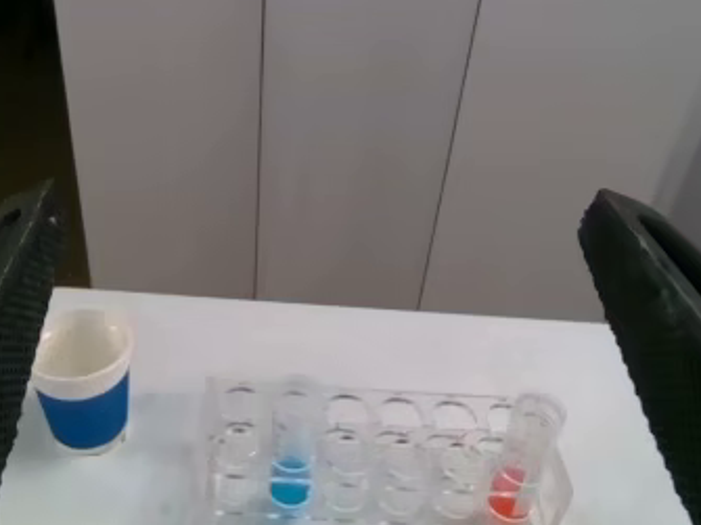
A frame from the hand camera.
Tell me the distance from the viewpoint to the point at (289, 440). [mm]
Maybe 438 millimeters.

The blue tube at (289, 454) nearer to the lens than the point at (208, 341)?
Yes.

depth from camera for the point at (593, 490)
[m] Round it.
0.53 meters, roughly.

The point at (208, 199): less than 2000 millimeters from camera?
Yes.

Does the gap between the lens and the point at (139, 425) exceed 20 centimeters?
Yes.

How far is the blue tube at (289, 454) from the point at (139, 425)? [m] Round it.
It's about 0.16 meters.

